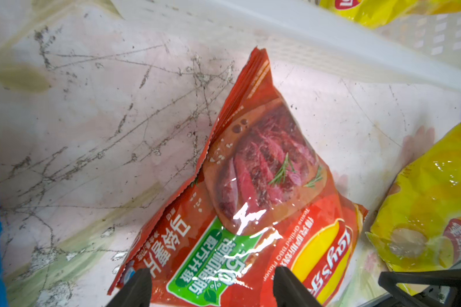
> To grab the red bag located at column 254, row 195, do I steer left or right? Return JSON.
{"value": "right"}
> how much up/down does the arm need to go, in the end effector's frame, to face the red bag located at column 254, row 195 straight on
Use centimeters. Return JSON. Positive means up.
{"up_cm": 2.0}
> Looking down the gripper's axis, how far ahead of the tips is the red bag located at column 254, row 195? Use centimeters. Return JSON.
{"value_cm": 3.8}
